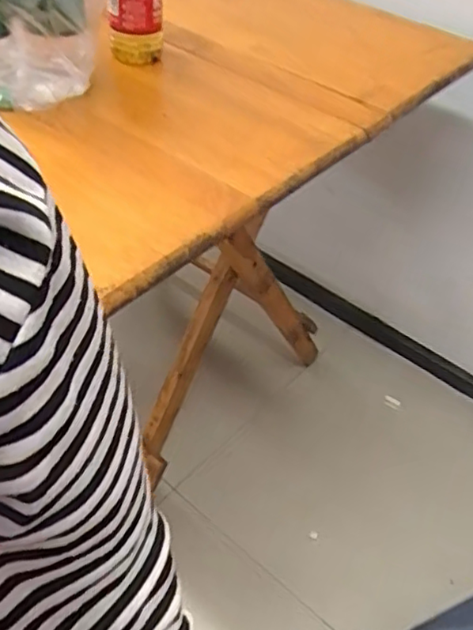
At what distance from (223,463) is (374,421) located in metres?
0.333

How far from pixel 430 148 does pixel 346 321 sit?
1.609ft

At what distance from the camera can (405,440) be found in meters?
1.249

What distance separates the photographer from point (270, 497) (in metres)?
1.130

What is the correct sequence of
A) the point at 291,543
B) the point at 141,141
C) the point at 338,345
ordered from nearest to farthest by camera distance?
the point at 141,141 < the point at 291,543 < the point at 338,345

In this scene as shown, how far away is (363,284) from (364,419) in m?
0.303

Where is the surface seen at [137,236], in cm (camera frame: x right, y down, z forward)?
(-7.9, -6.2, 49.3)

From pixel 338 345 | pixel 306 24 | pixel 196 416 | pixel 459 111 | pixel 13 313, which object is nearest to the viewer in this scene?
pixel 13 313

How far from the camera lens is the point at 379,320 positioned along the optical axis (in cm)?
139.7

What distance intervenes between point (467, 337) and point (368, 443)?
12.06 inches

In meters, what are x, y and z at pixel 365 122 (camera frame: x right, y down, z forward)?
(0.142, -0.214, 0.678)

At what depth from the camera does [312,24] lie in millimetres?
860

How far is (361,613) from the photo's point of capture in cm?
99.1

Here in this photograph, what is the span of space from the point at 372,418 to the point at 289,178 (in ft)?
2.695

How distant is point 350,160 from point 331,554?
2.454 ft

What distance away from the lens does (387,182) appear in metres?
1.216

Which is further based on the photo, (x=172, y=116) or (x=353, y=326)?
(x=353, y=326)

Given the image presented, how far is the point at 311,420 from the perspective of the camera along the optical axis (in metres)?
1.272

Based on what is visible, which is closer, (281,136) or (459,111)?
(281,136)

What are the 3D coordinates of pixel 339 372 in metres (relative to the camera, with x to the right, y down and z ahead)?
(0.225, 0.125, 1.351)

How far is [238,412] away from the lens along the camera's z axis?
126.9cm

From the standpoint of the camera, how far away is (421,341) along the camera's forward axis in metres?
1.351

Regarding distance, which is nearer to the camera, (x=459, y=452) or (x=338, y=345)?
(x=459, y=452)
